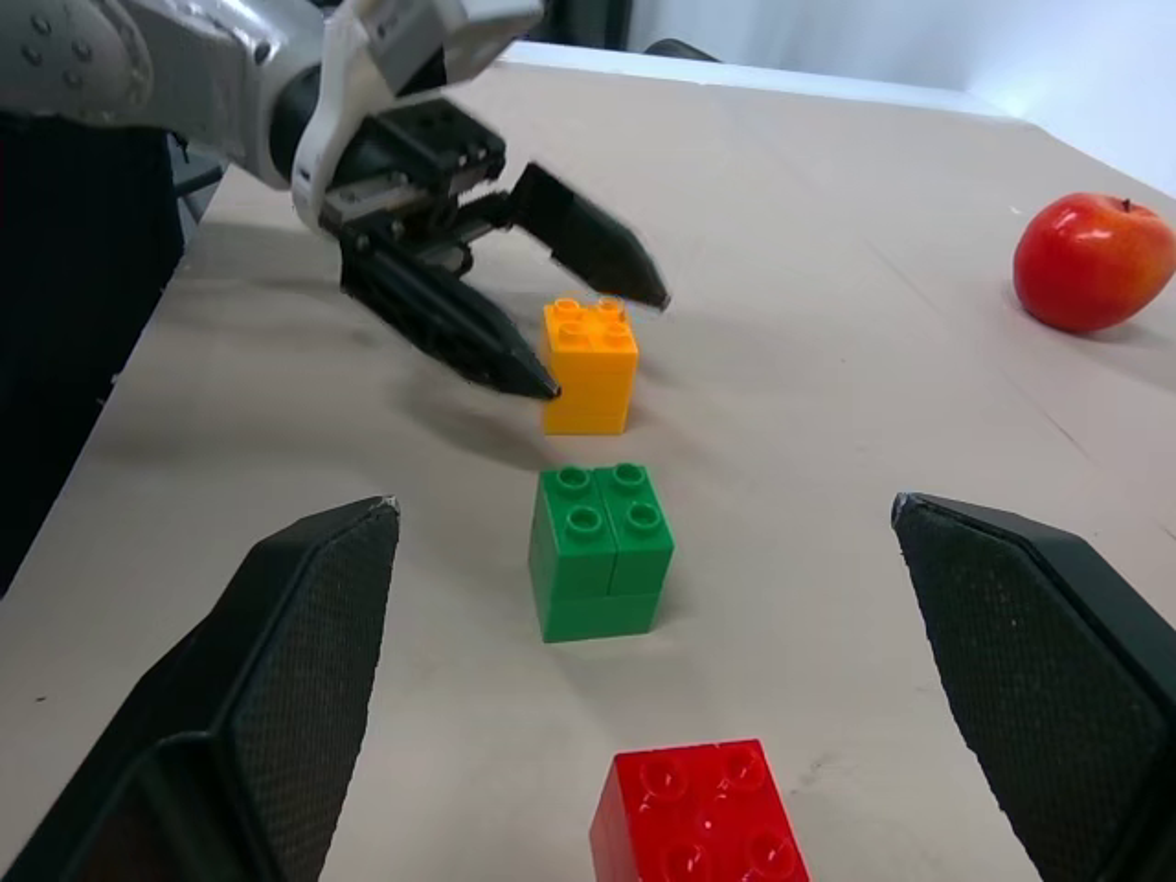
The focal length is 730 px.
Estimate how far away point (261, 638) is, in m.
0.064
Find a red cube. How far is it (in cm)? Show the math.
Position in the image: (684, 813)
Edges: (598, 811), (783, 811)
Size in the image = 783 - 598 = 185 px
Real size: about 3.6 cm
Depth = focal length * real size / size in the image = 730 * 3.6 / 185 = 14.2 cm
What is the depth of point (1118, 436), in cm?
31.5
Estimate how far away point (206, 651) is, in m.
0.063
